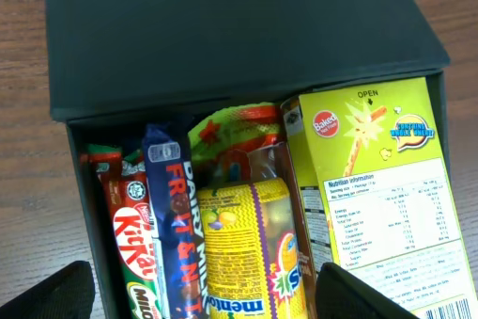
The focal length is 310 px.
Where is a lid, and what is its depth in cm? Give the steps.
Location: (142, 53)
Endpoints: (49, 60), (437, 41)
Size in the image = √((437 - 49)² + (60 - 41)²) = 388 px
Physical size ≈ 19.8 cm
Distance = focal length · physical size / size in the image = 310 · 19.8 / 388 = 15.8 cm
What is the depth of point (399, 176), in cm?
15.6
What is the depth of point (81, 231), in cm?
21.4
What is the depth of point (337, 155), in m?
0.151
